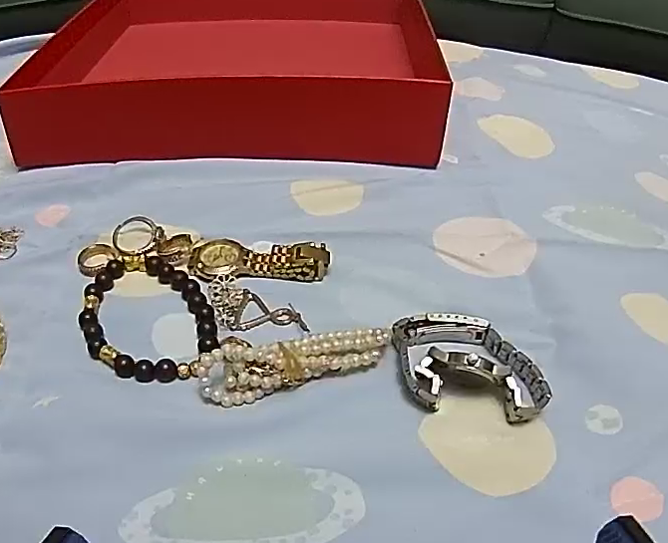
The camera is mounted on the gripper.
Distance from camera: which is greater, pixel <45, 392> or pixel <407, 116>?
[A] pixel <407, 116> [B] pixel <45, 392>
[A] pixel <407, 116>
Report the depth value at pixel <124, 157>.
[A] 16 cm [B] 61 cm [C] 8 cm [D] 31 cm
[D] 31 cm
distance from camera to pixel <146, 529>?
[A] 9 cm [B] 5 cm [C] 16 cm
[C] 16 cm
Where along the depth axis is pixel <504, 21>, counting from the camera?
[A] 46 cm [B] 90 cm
[B] 90 cm
